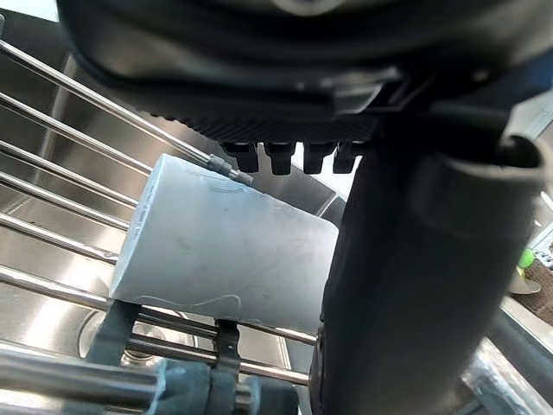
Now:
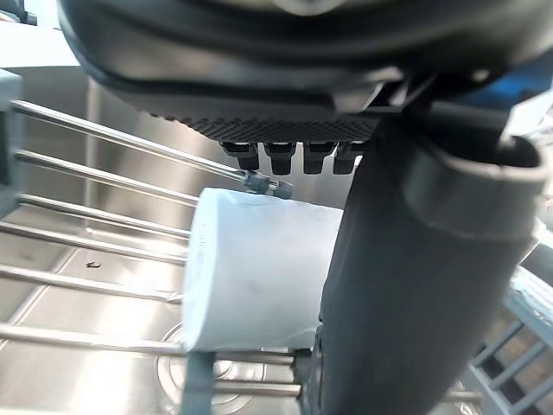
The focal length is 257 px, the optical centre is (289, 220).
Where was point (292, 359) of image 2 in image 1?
[216, 332]
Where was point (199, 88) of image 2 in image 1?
on the gripper
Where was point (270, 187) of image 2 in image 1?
[231, 173]
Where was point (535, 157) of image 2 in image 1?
on the gripper
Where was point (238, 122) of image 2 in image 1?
on the gripper
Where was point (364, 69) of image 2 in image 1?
on the gripper
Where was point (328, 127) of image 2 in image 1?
on the gripper
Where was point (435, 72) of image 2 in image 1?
on the gripper
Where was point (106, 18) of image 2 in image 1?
on the gripper
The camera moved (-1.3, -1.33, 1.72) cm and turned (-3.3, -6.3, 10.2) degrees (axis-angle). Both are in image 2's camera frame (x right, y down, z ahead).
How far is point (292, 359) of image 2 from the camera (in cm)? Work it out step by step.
Same point in image 1: (216, 332)
Lens distortion: small
Corrected for the turn = (216, 332) rotated by (3.3, 6.3, -10.2) degrees = (266, 321)
Shift in y = 321 - 359 = -38 px
Pixels from centre = 321 - 220 = 101 px
Depth = (focal length * move down - pixels from centre * move ahead) / shift = (257 * (-1.33) - 101 * 1.72) / (-38) = (-341.81 - 173.72) / (-38) = -515.53 / (-38) = 13.6 cm
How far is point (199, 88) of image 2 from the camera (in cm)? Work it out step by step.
Same point in image 1: it moves with the camera, so can't triangulate
Estimated depth ~ 4.6 cm
